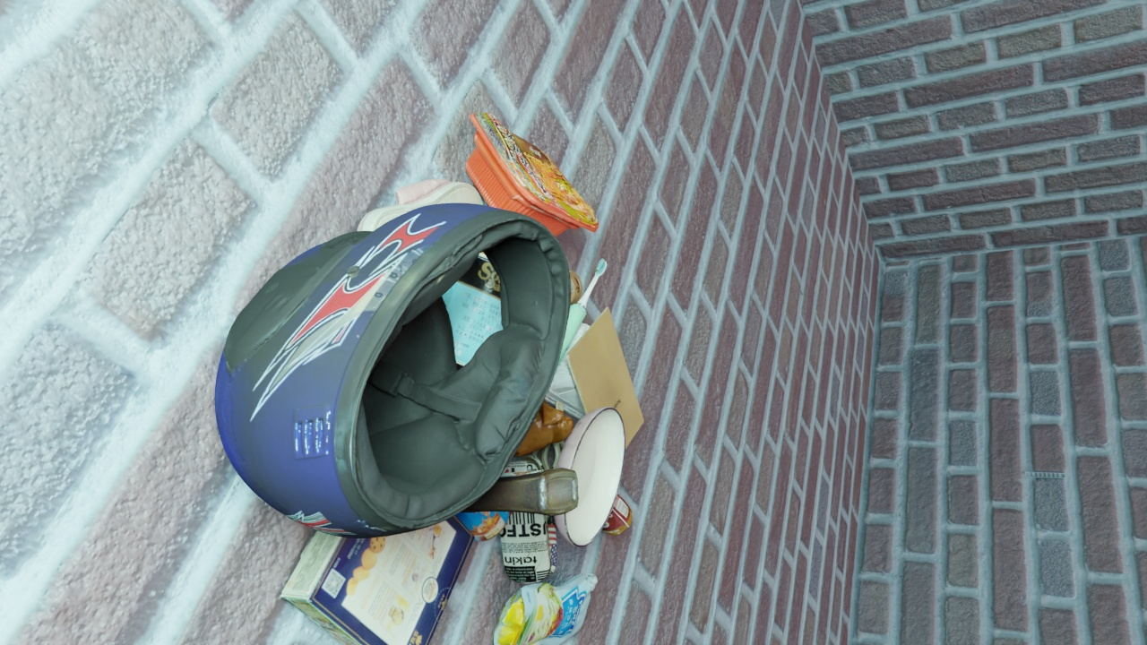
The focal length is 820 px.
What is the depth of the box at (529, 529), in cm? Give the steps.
Opposite edges: (525, 456), (529, 583)
Actual span ≈ 17.0 cm
Span in pixels = √((529 - 525)² + (583 - 456)²) = 127 px
Depth = focal length · actual span / span in pixels = 820 · 17.0 / 127 = 109.8 cm
